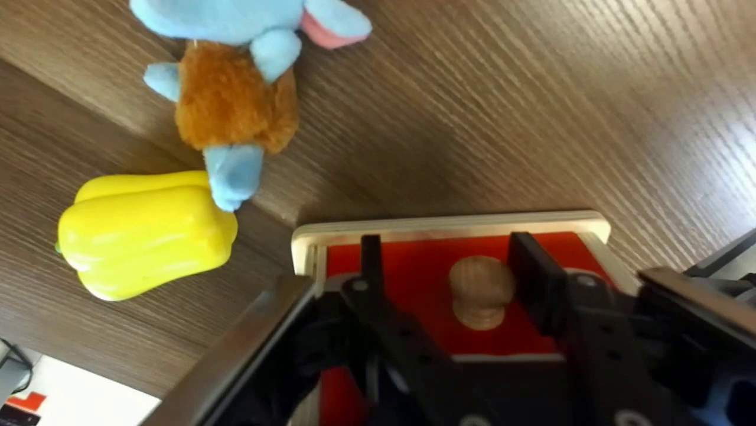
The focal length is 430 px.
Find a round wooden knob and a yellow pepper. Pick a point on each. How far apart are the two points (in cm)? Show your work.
Round wooden knob: pixel (481, 290), depth ~ 15.5 cm
Yellow pepper: pixel (148, 233), depth ~ 16.2 cm
Gap in the image plane ~ 12.4 cm
Depth gap = 16.2 - 15.5 = 0.7 cm
Total distance = sqrt(gap in the image plane**2 + depth gap**2) = sqrt(12.4**2 + 0.7**2) = 12.4 cm
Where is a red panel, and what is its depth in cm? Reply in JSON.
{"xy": [420, 265], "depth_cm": 18.4}
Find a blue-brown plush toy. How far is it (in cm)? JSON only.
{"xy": [230, 101], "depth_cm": 13.8}
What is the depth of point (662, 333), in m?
0.114
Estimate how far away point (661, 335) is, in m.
0.114
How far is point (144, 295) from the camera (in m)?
0.231
